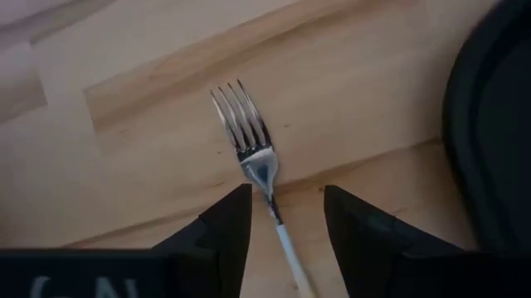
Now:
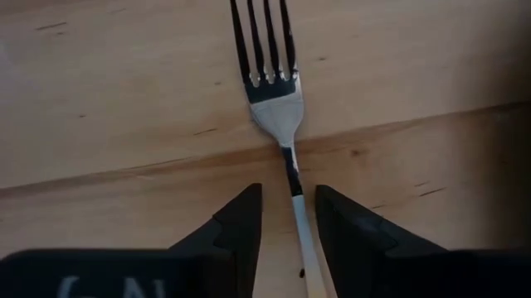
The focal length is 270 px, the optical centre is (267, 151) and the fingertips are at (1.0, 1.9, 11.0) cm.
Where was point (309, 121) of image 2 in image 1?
[285, 170]
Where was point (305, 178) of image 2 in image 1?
[285, 213]
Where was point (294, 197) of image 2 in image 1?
[278, 227]
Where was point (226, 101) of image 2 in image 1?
[226, 164]
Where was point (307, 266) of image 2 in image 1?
[297, 280]
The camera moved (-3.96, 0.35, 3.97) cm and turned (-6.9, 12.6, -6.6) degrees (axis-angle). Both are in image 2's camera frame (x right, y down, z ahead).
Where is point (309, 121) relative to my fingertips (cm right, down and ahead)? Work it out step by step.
In image 1: (285, 170)
Lens distortion: small
Corrected for the turn = (285, 170) rotated by (6.9, -12.6, 6.6) degrees = (225, 136)
Parallax in x = 225 − 309 = -84 px
Pixels from centre = 225 − 267 = -42 px
Depth = (focal length × move right − pixels from centre × move ahead) / parallax = (270 × (-3.96) − (-42) × 3.97) / (-84) = (-1069.2 − (-166.74)) / (-84) = -902.46 / (-84) = 10.7 cm
Right of the camera = (x − centre x) × depth / focal length = (309 − 267) × 10.7 / 270 = 1.7 cm
Down from the camera = (y − centre y) × depth / focal length = (121 − 151) × 10.7 / 270 = -1.2 cm
Offset = (right, down, depth) − fingertips = (1.7, -1.2, 10.7) − (1.0, 1.9, 11.0) = (0.7, -3.1, -0.3) cm
Is that point where the fingertips would close? no
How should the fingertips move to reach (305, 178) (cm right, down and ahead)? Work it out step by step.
In image 1: (285, 213)
Lens distortion: small
Corrected for the turn = (285, 213) rotated by (6.9, -12.6, 6.6) degrees = (220, 178)
Parallax in x = 220 − 305 = -85 px
Pixels from centre = 220 − 267 = -47 px
Depth = (focal length × move right − pixels from centre × move ahead) / parallax = (270 × (-3.96) − (-47) × 3.97) / (-85) = (-1069.2 − (-186.59)) / (-85) = -882.61 / (-85) = 10.4 cm
Right of the camera = (x − centre x) × depth / focal length = (305 − 267) × 10.4 / 270 = 1.5 cm
Down from the camera = (y − centre y) × depth / focal length = (178 − 151) × 10.4 / 270 = 1.0 cm
Offset = (right, down, depth) − fingertips = (1.5, 1.0, 10.4) − (1.0, 1.9, 11.0) = (0.5, -0.9, -0.6) cm
Is that point where the fingertips would close? maybe
